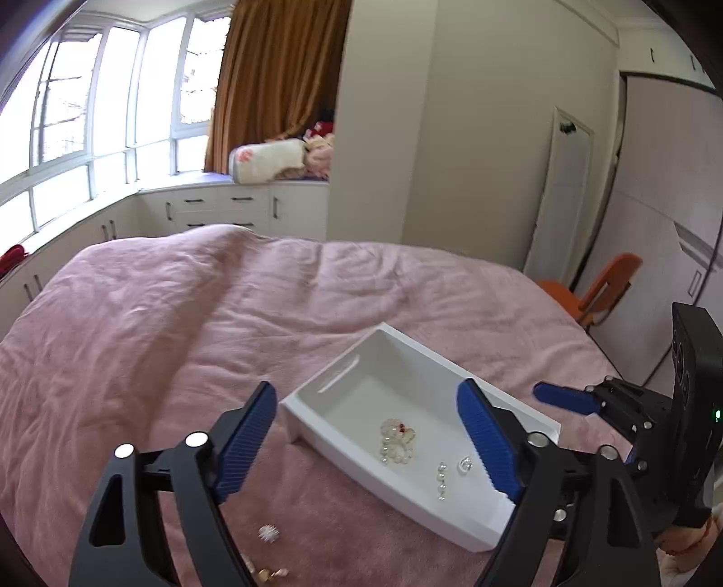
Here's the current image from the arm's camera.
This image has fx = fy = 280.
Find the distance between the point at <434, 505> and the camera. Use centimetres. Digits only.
19.4
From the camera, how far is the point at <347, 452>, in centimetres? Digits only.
23.1
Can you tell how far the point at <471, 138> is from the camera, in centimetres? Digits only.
110.4
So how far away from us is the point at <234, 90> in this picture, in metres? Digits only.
1.324
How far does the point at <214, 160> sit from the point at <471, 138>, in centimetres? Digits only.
181.1
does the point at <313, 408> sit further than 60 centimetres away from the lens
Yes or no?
no
